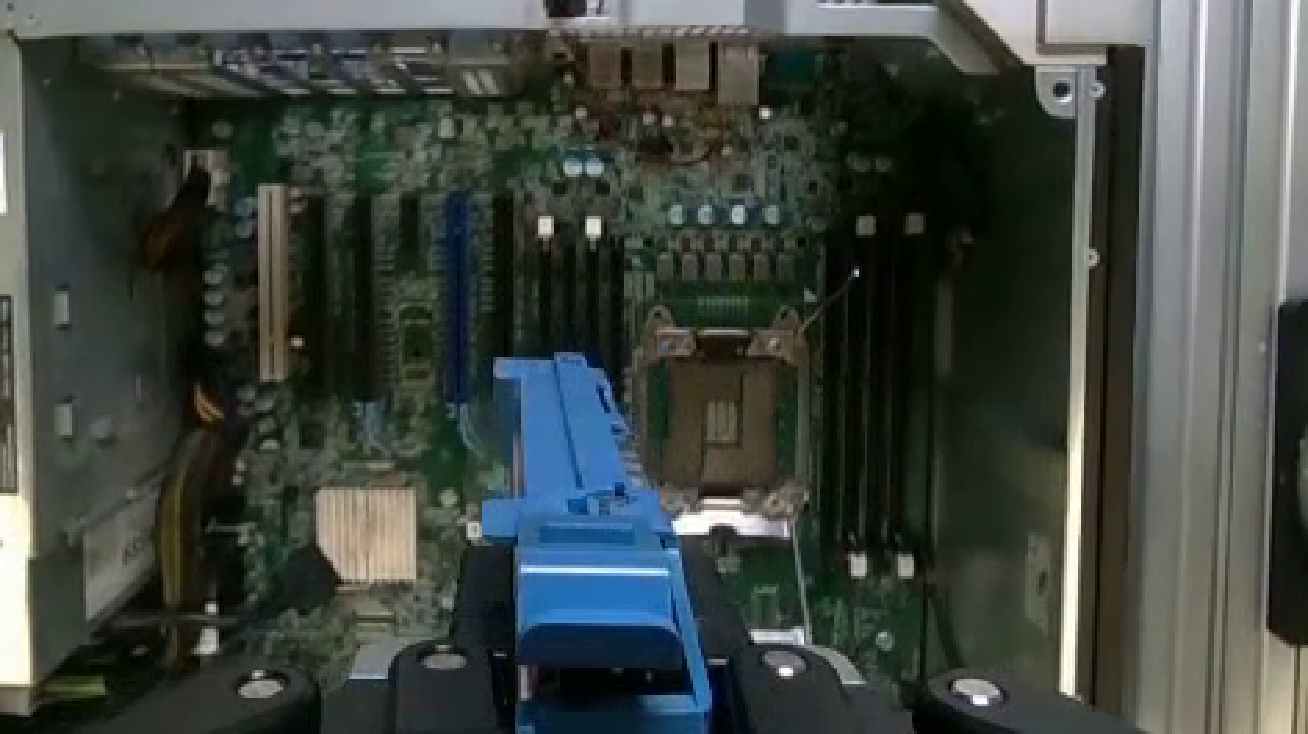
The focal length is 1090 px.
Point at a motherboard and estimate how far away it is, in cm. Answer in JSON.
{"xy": [730, 256], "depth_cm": 47.5}
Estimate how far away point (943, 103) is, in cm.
44.5
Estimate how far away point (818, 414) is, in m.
0.48
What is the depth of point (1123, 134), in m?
0.33
